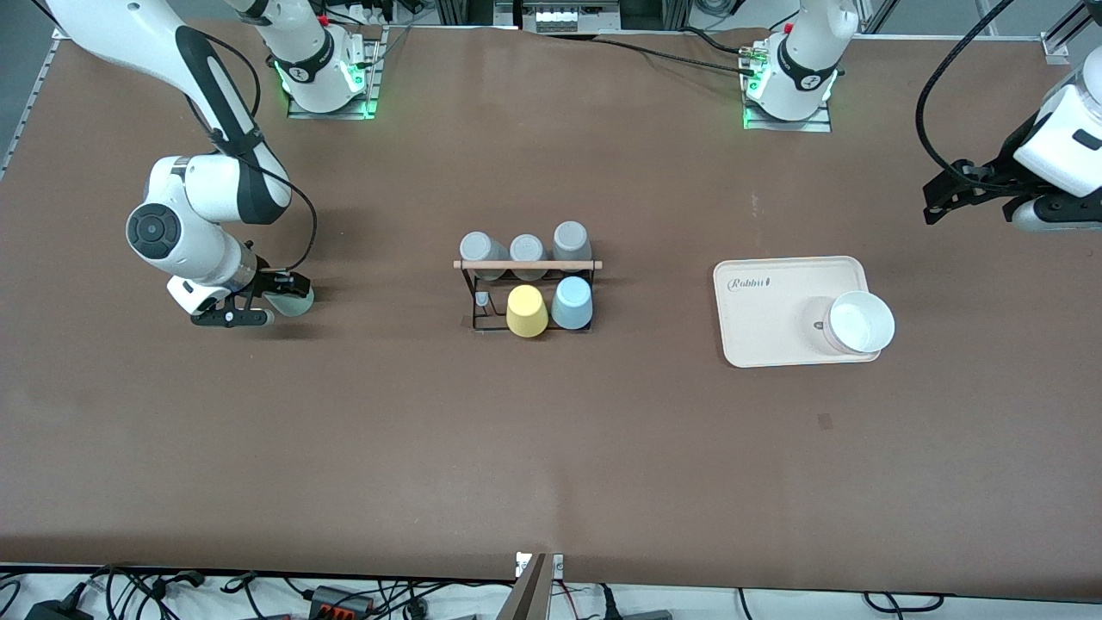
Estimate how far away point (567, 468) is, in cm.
102.0
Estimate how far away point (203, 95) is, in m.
0.70
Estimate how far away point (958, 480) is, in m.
1.01
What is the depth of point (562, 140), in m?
1.24
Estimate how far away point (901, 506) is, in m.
1.00
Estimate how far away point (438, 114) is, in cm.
127.0
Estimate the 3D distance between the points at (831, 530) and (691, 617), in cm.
28.9
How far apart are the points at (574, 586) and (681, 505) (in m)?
0.23
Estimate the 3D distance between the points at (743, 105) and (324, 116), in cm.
95.5
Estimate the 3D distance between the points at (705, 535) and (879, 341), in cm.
49.5
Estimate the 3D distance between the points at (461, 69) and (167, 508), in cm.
107.4
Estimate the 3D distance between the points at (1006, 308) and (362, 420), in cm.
128.2
